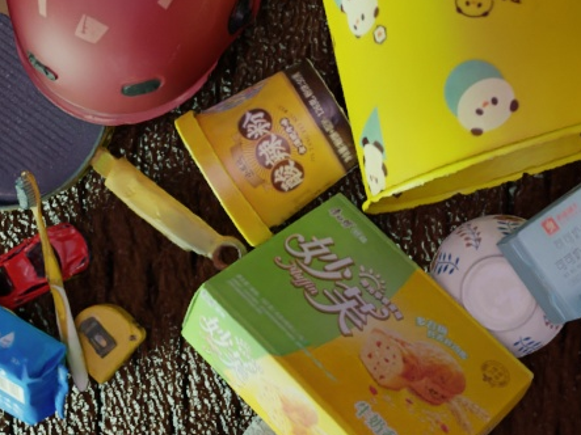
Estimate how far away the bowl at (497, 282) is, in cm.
92.4
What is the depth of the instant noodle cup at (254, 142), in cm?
93.4
